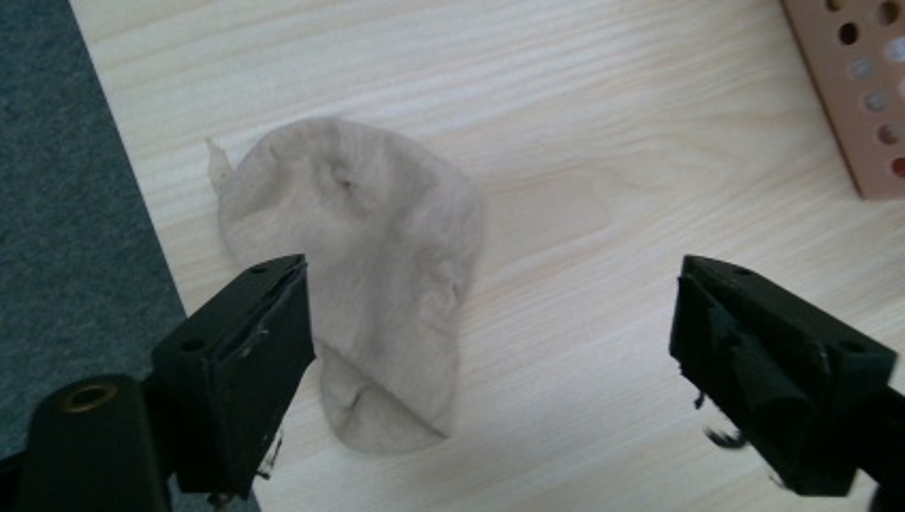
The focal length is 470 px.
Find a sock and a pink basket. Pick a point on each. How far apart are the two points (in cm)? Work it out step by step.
Sock: at (363, 265), depth ≈ 18.7 cm
Pink basket: at (852, 97), depth ≈ 19.9 cm
Offset in the image plane ≈ 22.1 cm
Depth offset = 19.9 - 18.7 = 1.2 cm
Straight-line distance = sqrt(offset in the image plane^2 + depth offset^2) = sqrt(22.1^2 + 1.2^2) = 22.1 cm
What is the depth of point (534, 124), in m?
0.198
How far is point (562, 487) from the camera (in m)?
0.193
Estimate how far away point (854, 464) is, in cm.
6.5
